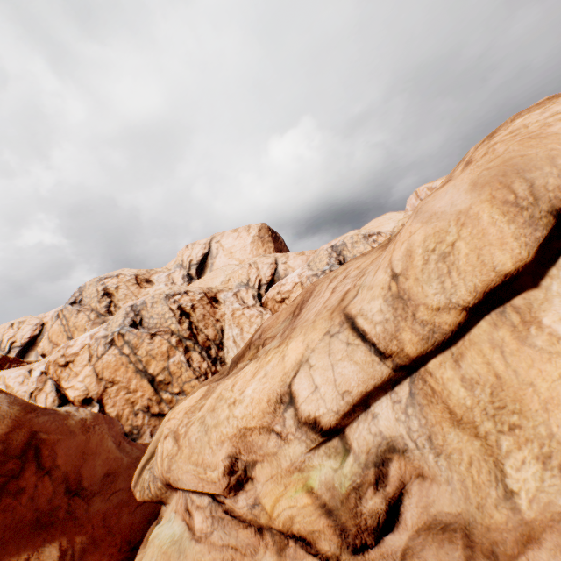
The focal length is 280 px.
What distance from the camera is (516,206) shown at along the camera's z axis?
5383 mm

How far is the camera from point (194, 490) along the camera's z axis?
7.57m

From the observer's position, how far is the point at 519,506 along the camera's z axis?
14.4 feet

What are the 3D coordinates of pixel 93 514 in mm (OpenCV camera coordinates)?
(-7511, 9376, 11258)

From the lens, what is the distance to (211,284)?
157ft

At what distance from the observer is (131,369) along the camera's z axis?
1241 inches

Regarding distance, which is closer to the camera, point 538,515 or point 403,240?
point 538,515

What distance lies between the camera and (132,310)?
35.1 m

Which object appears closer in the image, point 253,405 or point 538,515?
point 538,515

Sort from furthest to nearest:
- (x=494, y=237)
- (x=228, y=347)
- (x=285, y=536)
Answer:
1. (x=228, y=347)
2. (x=285, y=536)
3. (x=494, y=237)

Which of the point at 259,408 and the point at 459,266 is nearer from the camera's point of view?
the point at 459,266

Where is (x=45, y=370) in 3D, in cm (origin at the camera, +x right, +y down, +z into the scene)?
(-3010, 1149, 3588)

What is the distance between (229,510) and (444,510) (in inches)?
196

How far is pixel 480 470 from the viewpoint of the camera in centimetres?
499

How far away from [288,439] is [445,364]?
3851 mm

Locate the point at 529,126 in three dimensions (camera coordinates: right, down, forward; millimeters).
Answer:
(5508, -3398, 6195)

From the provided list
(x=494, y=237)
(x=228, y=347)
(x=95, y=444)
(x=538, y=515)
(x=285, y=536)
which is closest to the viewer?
(x=538, y=515)

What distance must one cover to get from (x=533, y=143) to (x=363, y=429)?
278 inches

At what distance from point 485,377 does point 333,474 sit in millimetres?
3652

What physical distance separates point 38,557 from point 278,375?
10.9m

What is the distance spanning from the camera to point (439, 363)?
5.81 m

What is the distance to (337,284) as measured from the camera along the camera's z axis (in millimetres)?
9188

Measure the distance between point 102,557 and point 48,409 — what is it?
620 cm
